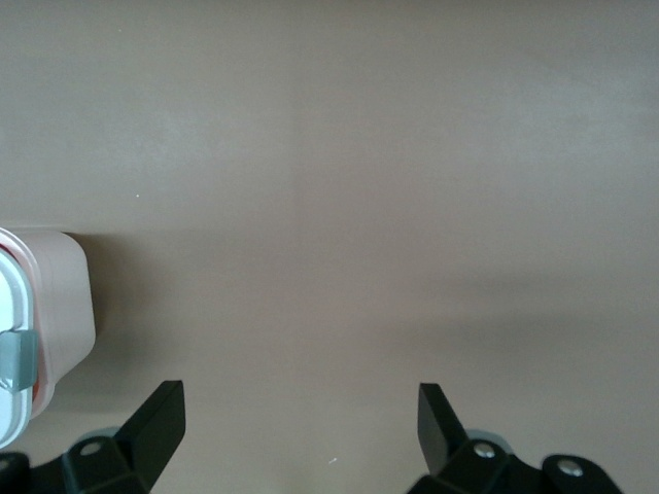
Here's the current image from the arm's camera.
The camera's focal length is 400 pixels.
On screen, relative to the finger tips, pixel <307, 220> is higher.
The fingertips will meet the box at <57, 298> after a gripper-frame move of 31.6 cm left, 3.6 cm down and 31.0 cm forward.
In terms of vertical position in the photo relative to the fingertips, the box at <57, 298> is further up.
